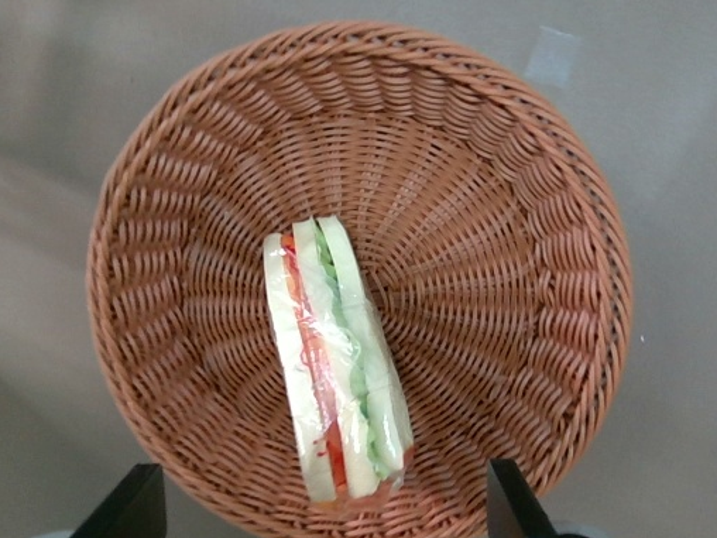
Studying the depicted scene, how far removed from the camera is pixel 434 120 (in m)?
0.312

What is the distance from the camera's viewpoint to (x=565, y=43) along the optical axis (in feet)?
1.016

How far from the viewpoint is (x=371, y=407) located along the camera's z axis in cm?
25.2

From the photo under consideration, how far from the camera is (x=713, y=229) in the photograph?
12.54 inches

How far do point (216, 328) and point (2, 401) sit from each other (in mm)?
178

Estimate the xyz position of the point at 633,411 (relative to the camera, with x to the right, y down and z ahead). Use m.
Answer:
(0.173, 0.090, 0.343)

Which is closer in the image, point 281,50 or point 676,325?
point 281,50

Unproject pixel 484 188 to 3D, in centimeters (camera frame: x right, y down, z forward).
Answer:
(7.3, -4.7, 31.8)

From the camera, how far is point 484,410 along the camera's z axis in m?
0.338

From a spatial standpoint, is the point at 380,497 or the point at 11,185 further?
the point at 11,185

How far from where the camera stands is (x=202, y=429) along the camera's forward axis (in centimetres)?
34.0

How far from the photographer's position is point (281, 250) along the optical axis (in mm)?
291

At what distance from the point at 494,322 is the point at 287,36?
0.198 m

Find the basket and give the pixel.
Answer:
(527, 175)

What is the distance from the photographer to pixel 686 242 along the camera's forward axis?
1.055 feet

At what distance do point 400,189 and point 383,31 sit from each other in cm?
9.1

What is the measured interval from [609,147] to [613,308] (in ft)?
0.329

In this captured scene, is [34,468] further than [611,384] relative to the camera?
Yes
